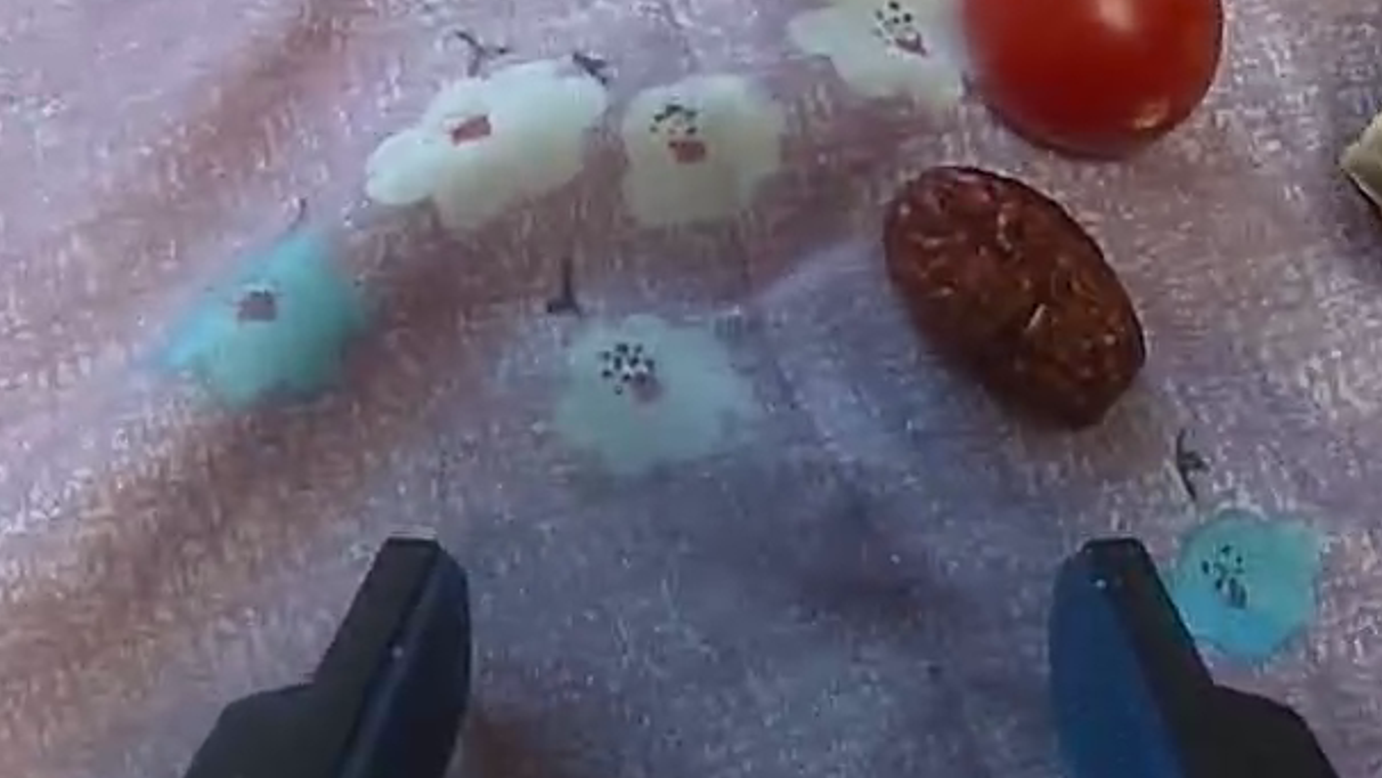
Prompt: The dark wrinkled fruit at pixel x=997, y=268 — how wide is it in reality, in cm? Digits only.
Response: 1.9

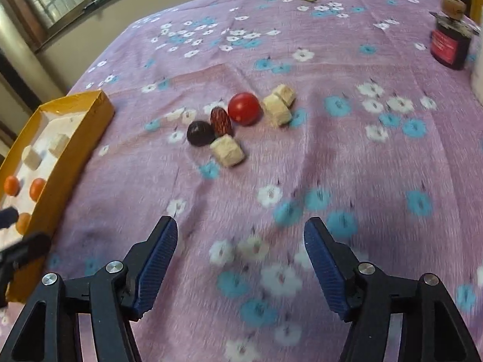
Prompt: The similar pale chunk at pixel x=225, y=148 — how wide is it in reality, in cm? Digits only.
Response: 2.0

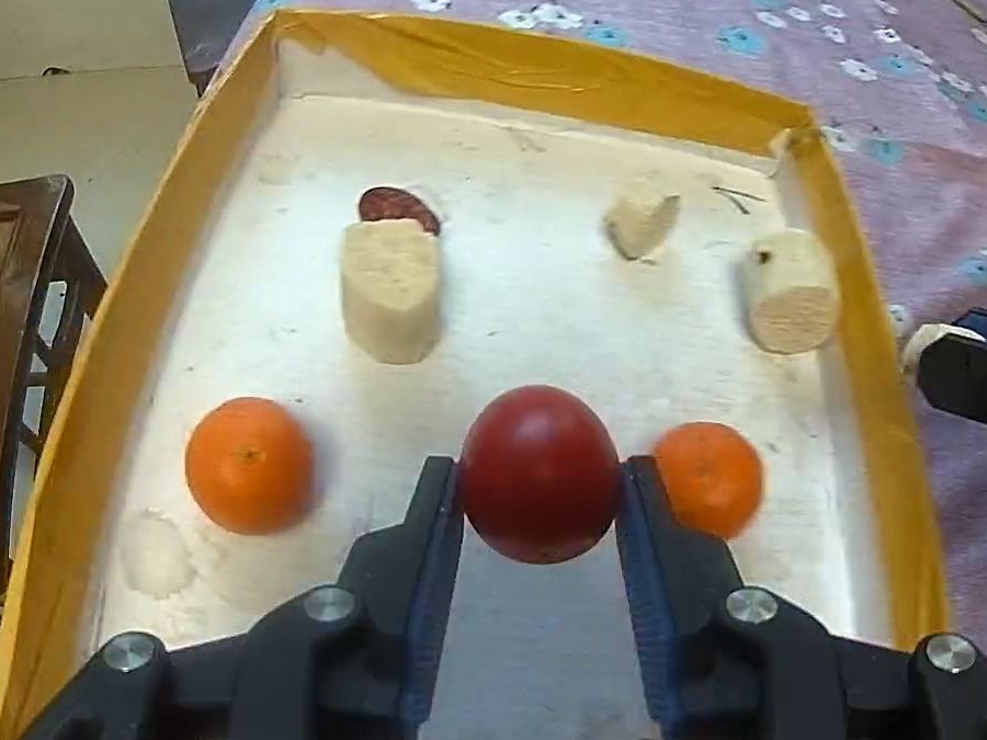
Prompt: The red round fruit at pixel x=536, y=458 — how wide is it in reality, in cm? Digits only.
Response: 2.7

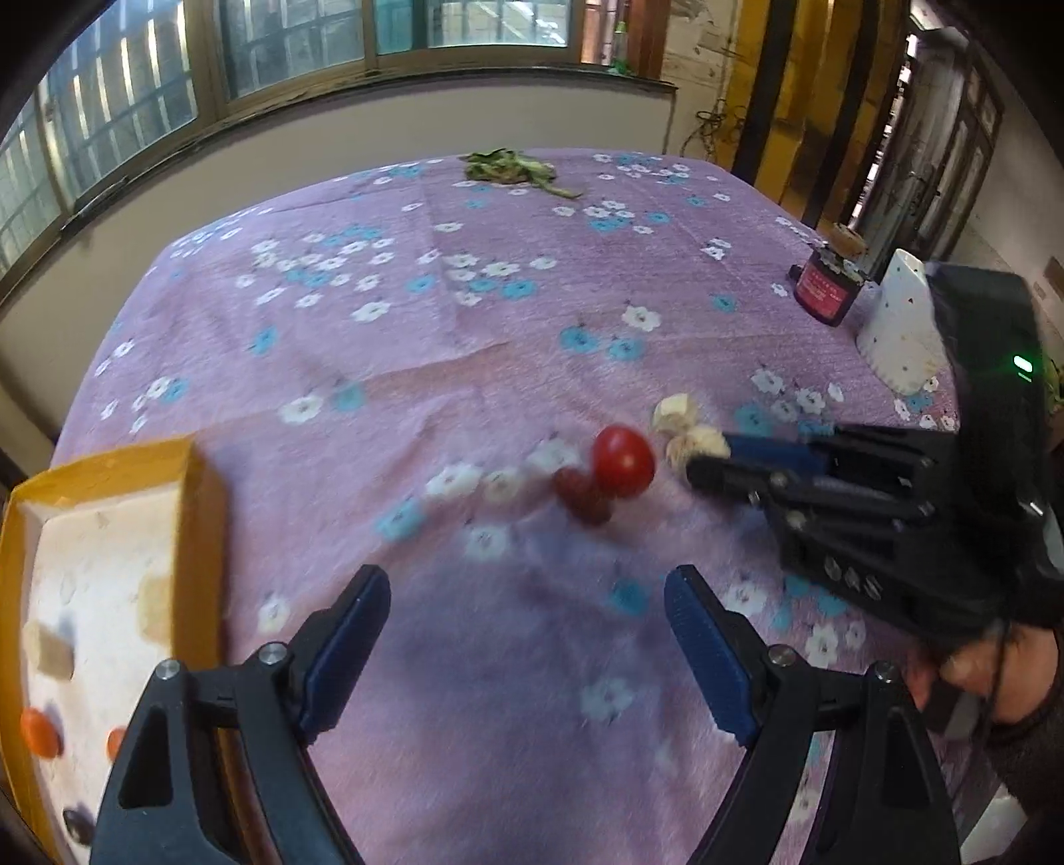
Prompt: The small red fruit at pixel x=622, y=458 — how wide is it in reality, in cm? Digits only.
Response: 2.8

